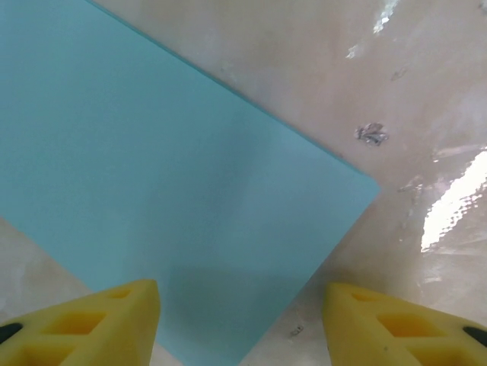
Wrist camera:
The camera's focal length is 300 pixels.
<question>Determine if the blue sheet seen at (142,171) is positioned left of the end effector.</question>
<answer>yes</answer>
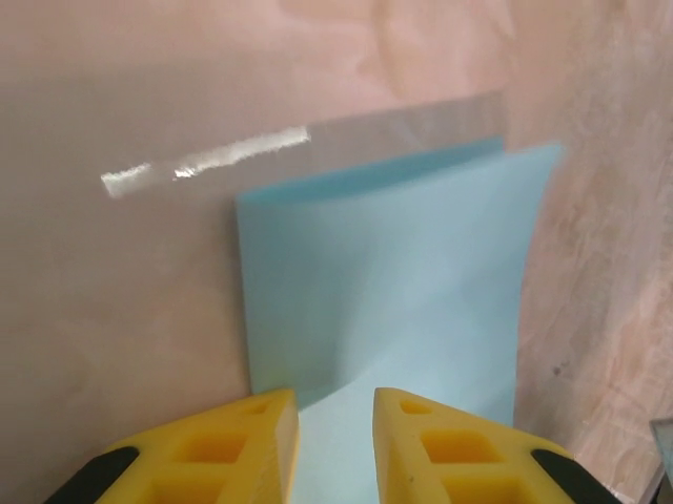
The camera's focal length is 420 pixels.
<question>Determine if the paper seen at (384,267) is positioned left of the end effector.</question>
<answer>no</answer>
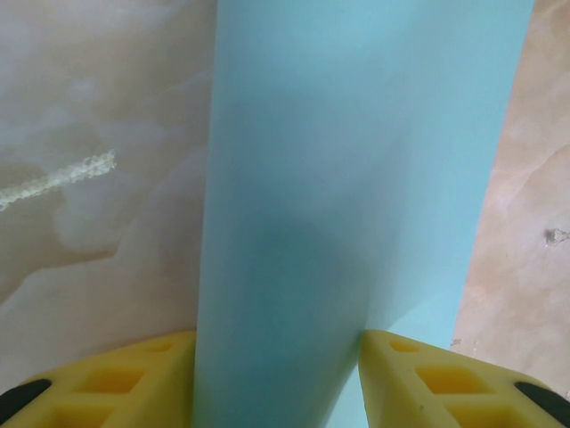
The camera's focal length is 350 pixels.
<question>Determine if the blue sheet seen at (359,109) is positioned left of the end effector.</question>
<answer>no</answer>
